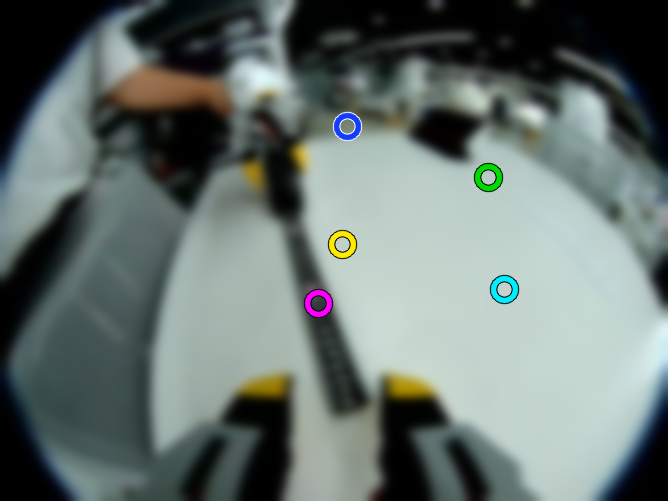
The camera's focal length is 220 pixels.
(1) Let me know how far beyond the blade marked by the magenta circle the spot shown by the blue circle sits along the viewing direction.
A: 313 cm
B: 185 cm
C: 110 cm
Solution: A
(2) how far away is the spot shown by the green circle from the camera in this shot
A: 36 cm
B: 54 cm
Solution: A
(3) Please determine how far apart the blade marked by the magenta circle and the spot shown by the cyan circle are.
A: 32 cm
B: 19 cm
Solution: B
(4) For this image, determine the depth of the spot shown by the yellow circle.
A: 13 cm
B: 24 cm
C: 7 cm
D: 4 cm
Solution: B
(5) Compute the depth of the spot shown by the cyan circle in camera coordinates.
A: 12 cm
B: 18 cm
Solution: B
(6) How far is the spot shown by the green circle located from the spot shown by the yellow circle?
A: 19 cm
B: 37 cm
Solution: B
